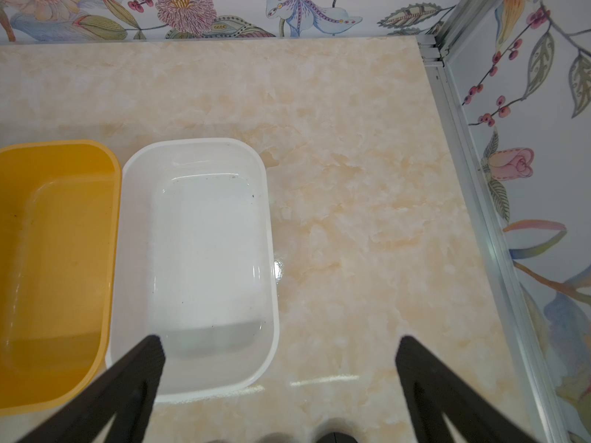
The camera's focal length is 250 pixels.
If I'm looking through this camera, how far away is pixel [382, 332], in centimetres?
The camera is 32.1 centimetres from pixel [382, 332].
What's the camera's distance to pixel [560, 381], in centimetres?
I'd say 36.7 centimetres.
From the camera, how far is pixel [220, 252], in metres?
Roughly 0.316 metres.
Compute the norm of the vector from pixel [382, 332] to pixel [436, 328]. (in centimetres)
The distance is about 7.1 centimetres.
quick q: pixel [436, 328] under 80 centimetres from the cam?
yes
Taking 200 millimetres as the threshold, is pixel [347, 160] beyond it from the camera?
yes
